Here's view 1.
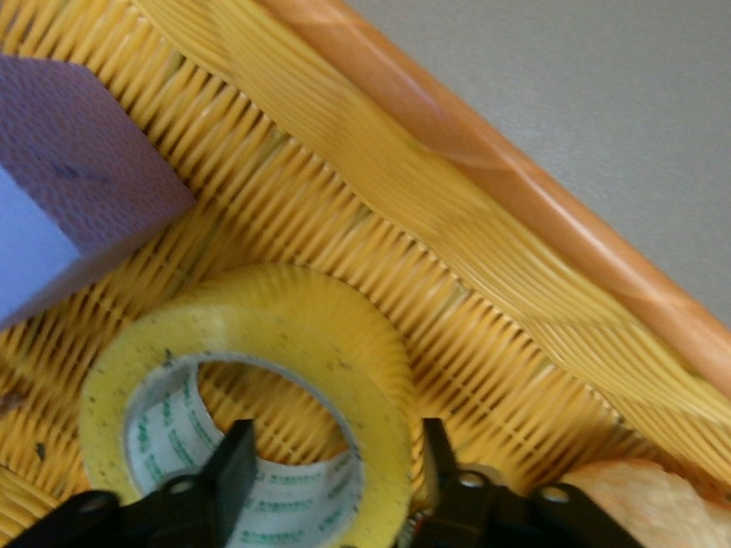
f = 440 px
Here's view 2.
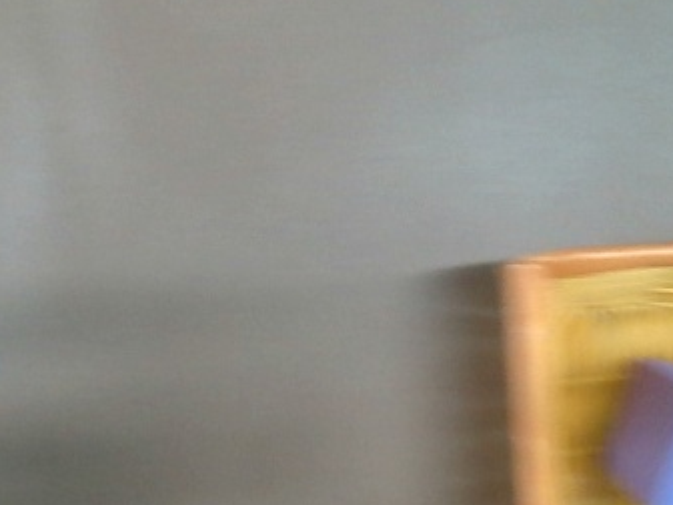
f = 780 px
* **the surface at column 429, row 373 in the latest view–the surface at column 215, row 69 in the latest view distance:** 0.198 meters
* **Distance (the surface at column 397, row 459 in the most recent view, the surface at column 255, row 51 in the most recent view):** 0.231 meters
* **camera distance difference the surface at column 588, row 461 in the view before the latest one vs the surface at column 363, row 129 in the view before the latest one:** 0.065 meters
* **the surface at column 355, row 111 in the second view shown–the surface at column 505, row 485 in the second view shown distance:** 0.215 meters
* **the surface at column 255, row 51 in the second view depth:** 0.414 meters
